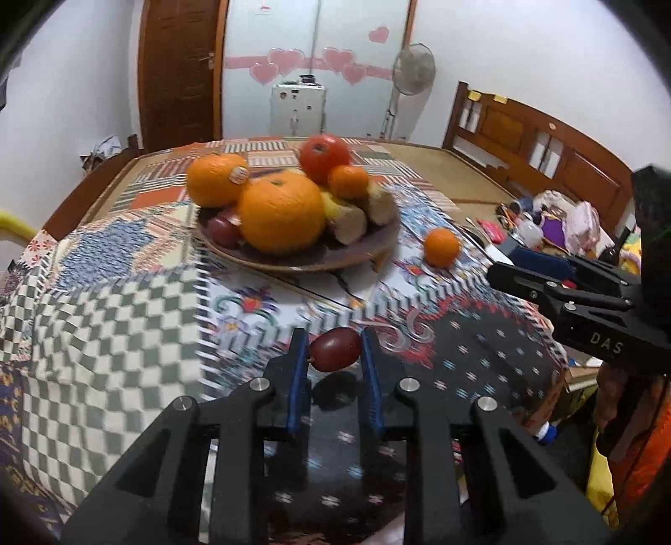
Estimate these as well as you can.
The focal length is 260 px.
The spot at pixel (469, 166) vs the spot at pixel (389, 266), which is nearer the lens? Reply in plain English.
It looks like the spot at pixel (389, 266) is nearer.
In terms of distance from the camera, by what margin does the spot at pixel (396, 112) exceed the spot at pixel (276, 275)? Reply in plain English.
Roughly 1.595m.
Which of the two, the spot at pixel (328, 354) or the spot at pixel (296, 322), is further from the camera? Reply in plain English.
The farther one is the spot at pixel (296, 322).
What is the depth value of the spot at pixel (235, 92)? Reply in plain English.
Somewhere near 1.535m.
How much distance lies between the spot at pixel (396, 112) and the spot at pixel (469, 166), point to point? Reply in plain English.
It's about 0.883m.
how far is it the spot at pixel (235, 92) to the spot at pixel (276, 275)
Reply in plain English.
Roughly 2.060m in a straight line.
